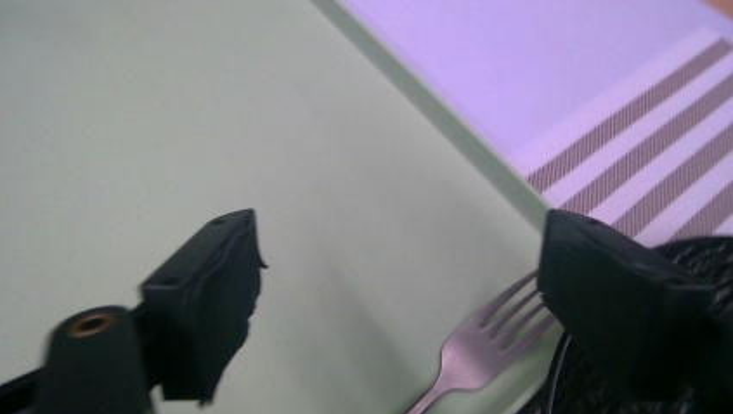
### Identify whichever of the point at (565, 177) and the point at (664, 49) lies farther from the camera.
point at (664, 49)

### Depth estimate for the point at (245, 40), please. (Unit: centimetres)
24.2

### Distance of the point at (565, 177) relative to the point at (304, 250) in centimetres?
14.6

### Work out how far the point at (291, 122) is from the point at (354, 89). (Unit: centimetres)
4.3

